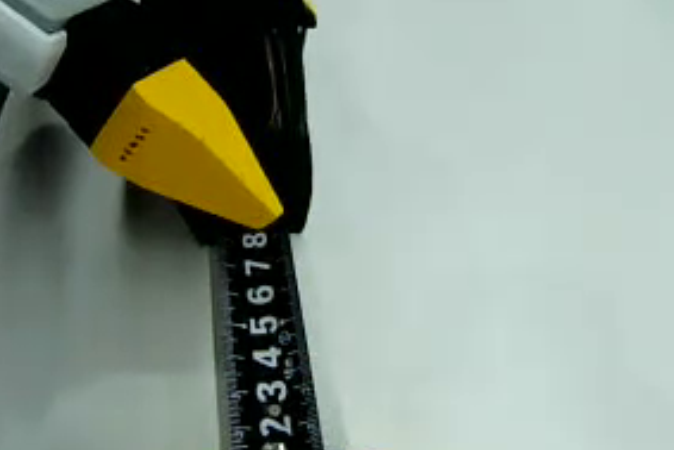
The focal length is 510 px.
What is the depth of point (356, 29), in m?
0.24
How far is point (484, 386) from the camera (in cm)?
13.4
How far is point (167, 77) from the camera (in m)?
0.12
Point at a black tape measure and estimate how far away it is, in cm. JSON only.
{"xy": [275, 448], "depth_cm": 11.0}
